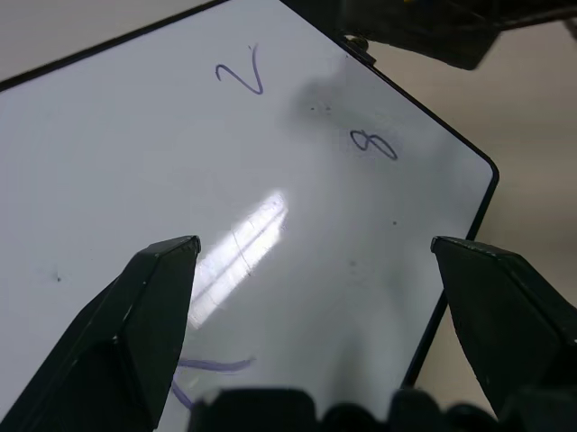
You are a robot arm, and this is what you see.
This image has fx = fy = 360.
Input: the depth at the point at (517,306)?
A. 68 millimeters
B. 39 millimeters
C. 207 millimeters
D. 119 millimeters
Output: A. 68 millimeters
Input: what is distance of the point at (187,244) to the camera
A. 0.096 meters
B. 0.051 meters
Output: A. 0.096 meters
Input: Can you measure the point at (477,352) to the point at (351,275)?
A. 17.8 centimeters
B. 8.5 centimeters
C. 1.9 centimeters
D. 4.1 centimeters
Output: B. 8.5 centimeters
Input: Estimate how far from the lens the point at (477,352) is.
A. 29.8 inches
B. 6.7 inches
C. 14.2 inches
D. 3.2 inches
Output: D. 3.2 inches
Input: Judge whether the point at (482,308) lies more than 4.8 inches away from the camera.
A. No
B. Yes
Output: A. No
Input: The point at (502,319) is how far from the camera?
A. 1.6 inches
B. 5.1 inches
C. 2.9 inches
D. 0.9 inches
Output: C. 2.9 inches
